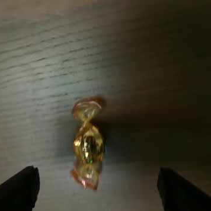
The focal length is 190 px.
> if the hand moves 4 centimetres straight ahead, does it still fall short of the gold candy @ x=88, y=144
no
